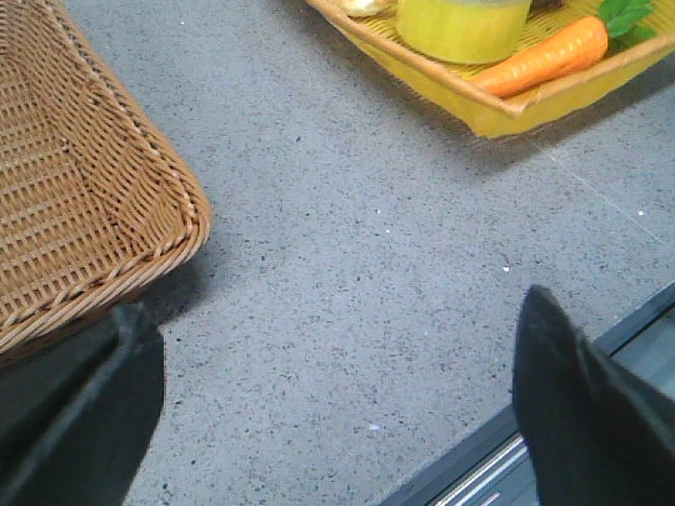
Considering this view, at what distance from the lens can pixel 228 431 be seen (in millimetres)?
320

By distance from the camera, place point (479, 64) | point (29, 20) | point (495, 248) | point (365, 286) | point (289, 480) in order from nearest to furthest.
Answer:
1. point (289, 480)
2. point (365, 286)
3. point (495, 248)
4. point (29, 20)
5. point (479, 64)

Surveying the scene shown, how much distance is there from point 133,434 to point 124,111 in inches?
12.08

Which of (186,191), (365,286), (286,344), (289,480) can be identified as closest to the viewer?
(289,480)

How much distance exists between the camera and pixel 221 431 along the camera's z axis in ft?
1.05

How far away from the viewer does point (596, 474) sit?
86 millimetres

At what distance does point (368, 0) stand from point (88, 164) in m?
0.28

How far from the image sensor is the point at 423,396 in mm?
336

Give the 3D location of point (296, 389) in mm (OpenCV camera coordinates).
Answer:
(-22, 73, 336)

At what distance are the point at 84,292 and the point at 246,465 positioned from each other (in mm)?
114

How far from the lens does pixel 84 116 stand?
402 millimetres

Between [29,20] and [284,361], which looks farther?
[29,20]

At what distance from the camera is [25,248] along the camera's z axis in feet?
1.21

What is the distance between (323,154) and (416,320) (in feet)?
0.51

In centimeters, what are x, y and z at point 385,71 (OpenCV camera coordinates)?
(4.1, -15.6, 52.0)

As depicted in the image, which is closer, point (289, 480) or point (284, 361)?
point (289, 480)

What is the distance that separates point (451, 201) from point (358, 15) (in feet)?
0.73

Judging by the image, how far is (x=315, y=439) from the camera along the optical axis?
12.57 inches

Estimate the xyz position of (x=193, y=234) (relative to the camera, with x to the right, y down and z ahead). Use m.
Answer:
(-0.073, -0.010, 0.313)

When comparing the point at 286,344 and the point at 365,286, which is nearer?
the point at 286,344

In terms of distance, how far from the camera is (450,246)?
0.40 m

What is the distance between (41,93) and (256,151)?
6.29 inches

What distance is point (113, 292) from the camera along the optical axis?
29.3cm
